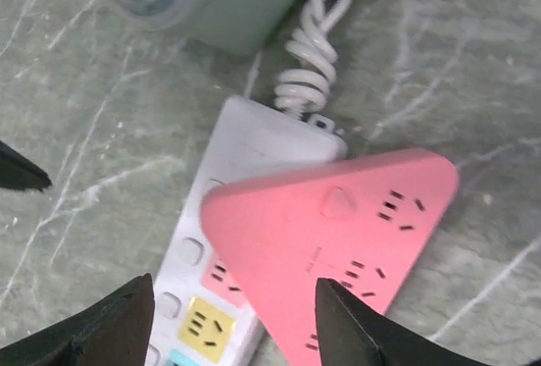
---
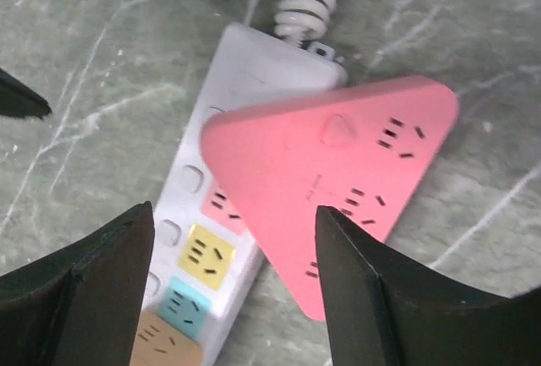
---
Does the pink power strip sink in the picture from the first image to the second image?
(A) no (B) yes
A
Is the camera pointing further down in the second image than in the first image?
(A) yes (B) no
A
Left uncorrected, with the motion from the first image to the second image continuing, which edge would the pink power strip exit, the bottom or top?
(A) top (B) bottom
A
